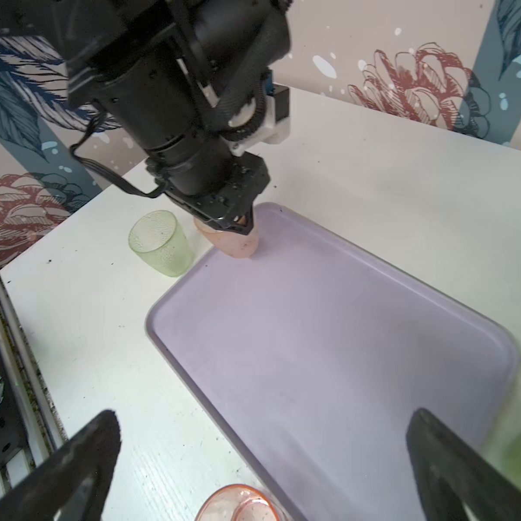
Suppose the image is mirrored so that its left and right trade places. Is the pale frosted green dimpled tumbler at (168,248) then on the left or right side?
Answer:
Right.
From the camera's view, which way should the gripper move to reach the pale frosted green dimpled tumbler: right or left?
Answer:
Left.
